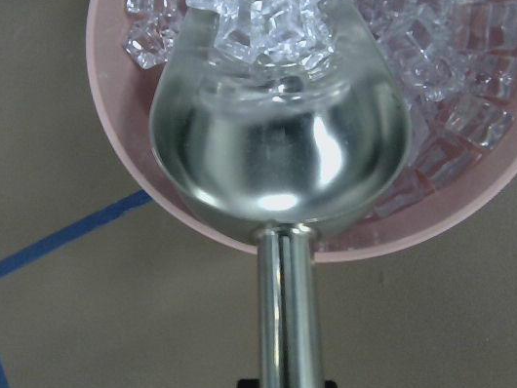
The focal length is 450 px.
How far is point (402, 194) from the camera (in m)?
0.197
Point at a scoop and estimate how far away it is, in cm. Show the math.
Pixel: (279, 154)
Endpoints: (209, 223), (409, 135)
Size in pixels = sqrt((409 - 209)**2 + (223 - 135)**2) = 219 px
Actual size ~ 7.3 cm
Distance = focal length * actual size / size in pixels = 450 * 7.3 / 219 = 15.0 cm
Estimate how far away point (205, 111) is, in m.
0.148
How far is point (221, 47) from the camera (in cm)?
16.7
